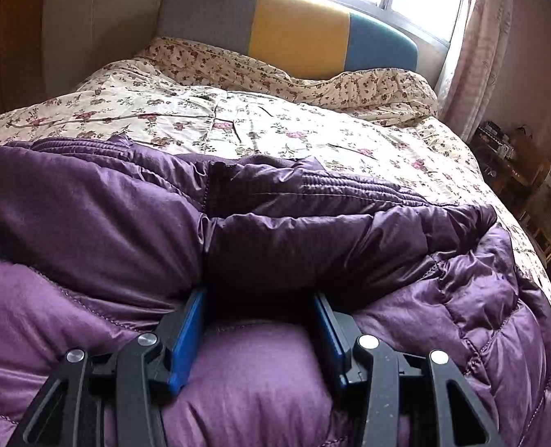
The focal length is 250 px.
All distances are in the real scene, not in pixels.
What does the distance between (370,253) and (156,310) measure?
4.06 inches

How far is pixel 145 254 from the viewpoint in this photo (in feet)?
0.313

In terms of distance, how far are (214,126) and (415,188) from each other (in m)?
0.268

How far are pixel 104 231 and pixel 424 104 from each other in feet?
3.924

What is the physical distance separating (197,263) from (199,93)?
0.555 m

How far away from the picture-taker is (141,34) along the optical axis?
89.0 cm

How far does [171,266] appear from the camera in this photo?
0.102 m

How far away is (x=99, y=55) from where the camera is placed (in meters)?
0.910

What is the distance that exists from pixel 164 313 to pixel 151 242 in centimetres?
3.1

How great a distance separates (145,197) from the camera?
0.099 meters

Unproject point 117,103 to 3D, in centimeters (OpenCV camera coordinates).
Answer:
(-23.2, -18.4, 29.0)

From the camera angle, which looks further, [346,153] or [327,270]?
[346,153]

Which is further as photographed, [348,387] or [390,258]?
[390,258]

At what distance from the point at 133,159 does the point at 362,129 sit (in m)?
0.384

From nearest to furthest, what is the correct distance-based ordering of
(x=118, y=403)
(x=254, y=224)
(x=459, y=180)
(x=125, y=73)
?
(x=118, y=403) < (x=254, y=224) < (x=459, y=180) < (x=125, y=73)

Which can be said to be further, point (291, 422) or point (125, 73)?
point (125, 73)

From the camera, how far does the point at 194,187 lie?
0.125 meters

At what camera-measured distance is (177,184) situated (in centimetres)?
12.1

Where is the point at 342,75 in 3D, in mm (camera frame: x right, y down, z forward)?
(272, -577, 834)

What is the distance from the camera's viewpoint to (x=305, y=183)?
5.22 inches

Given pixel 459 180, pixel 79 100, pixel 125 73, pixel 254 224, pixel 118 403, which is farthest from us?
pixel 125 73

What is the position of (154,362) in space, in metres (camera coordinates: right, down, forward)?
(-0.037, 0.043, 0.063)

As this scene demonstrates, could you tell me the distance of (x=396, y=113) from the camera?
2.884 ft
